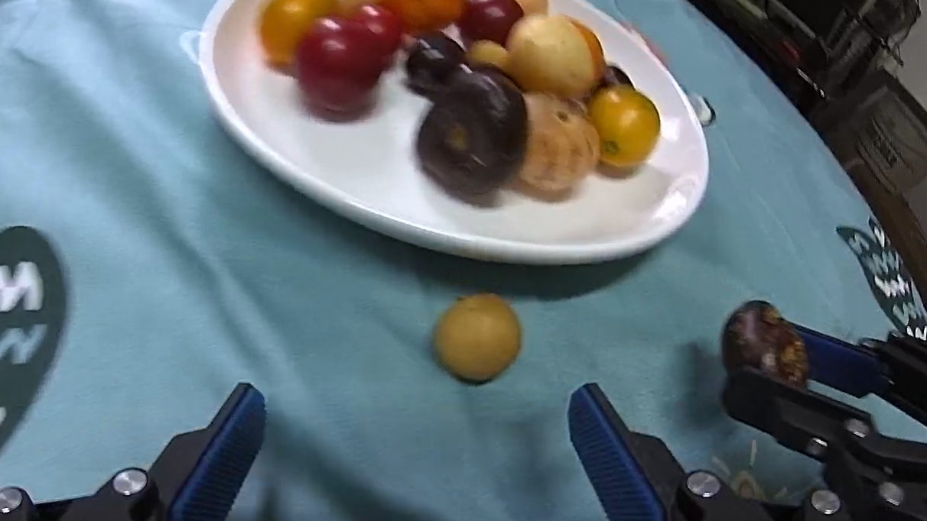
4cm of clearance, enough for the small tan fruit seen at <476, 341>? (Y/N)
Y
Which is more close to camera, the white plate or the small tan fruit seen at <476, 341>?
the small tan fruit
